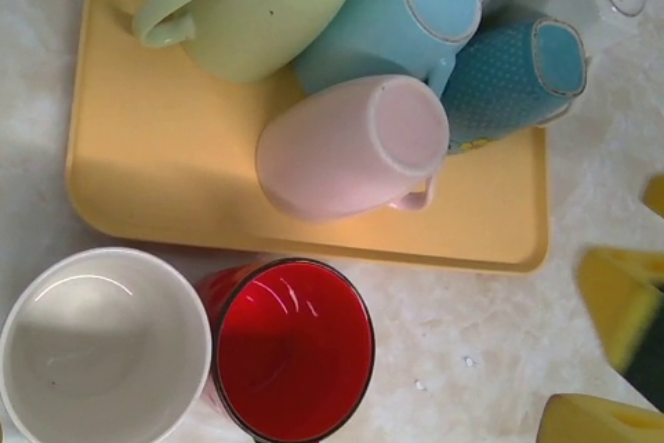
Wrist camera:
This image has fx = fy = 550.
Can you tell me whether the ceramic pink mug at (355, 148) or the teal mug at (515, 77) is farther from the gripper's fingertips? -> teal mug
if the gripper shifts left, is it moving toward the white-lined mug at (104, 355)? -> Yes.
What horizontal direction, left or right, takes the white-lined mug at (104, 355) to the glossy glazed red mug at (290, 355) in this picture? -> right
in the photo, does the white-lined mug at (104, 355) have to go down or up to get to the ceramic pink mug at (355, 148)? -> up
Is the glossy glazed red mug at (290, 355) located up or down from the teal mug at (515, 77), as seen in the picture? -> down
